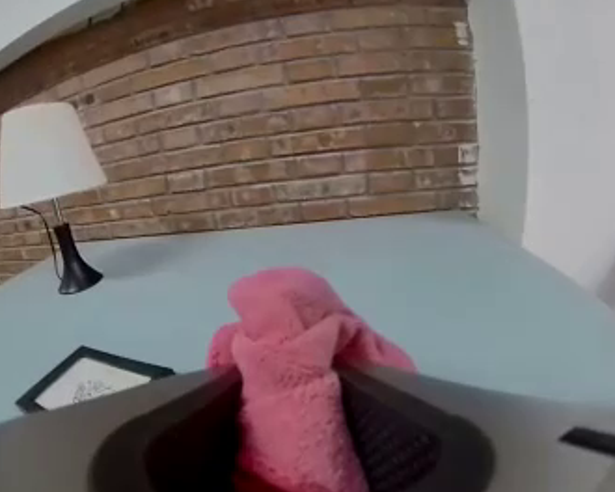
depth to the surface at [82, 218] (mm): 727
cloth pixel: [300, 399]
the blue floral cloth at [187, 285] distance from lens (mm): Can't see any blue floral cloth.
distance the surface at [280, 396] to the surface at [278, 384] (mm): 4
